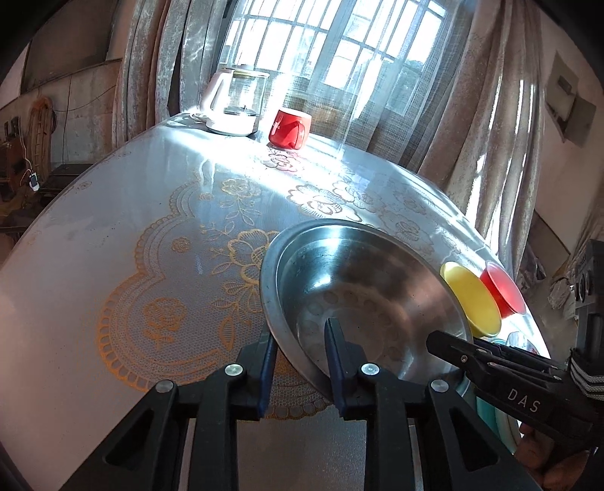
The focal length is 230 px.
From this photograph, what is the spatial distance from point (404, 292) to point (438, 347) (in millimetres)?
76

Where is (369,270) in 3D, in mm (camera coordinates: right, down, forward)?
(65, 6, 210)

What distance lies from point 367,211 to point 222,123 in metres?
0.377

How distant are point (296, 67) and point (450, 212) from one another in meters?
0.871

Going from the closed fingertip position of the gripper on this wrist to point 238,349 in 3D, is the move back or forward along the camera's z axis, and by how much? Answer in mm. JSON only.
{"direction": "forward", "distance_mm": 24}

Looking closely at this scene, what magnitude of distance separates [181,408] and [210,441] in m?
0.025

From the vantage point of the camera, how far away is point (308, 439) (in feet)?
0.397

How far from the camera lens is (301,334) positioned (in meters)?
0.168

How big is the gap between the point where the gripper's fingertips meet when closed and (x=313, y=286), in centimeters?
6.6

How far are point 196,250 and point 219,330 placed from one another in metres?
0.087

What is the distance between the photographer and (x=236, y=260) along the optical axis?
214mm

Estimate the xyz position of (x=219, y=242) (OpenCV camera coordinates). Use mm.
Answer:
(-81, -22, 224)

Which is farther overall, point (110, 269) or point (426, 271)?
point (426, 271)

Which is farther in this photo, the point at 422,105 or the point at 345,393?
the point at 422,105

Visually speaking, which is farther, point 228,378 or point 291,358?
point 291,358

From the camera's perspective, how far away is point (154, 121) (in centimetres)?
71.1

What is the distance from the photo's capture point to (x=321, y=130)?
0.904m

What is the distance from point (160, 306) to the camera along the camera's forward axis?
0.157 metres

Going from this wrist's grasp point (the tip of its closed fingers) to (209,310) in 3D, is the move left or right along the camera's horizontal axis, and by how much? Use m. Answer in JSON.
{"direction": "left", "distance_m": 0.071}

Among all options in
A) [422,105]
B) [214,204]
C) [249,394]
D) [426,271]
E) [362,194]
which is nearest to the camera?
[249,394]

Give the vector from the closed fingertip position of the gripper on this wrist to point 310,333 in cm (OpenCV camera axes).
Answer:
(0.8, 1.8, 4.1)

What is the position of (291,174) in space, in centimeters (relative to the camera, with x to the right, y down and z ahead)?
(-1.5, -15.6, 38.6)

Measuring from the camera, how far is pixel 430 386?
66 millimetres

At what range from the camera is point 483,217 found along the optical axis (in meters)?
0.807

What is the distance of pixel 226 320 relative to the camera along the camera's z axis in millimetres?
168

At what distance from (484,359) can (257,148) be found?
497mm

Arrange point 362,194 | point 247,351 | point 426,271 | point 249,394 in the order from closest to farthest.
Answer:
point 249,394
point 247,351
point 426,271
point 362,194
